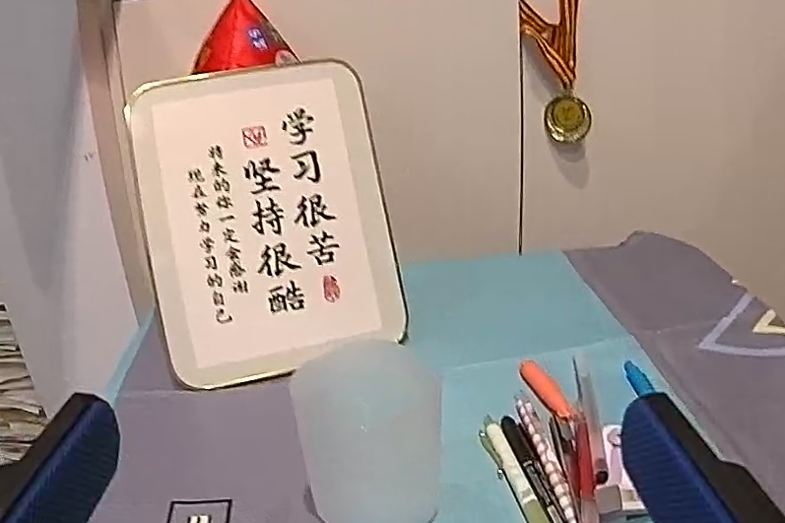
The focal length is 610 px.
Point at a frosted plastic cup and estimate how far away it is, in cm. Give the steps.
Location: (365, 403)
Endpoints: (305, 458), (438, 432)
Size in pixels = sqrt((438 - 305)^2 + (458 - 432)^2) = 136 px
Actual size: about 6.7 cm
Depth = focal length * actual size / size in pixels = 610 * 6.7 / 136 = 30.1 cm
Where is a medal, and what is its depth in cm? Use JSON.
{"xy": [568, 118], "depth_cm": 73.9}
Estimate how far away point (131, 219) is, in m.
0.786
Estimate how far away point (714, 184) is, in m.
0.788
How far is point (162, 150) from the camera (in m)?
0.444
